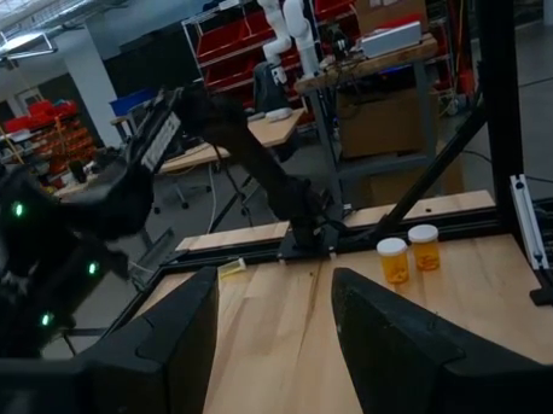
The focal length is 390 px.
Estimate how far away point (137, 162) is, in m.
0.425
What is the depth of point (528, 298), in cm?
53.8
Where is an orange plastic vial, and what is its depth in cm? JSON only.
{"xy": [391, 248], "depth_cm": 65.1}
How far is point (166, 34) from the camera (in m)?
4.569
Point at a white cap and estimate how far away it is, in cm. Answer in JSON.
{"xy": [424, 234], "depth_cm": 64.7}
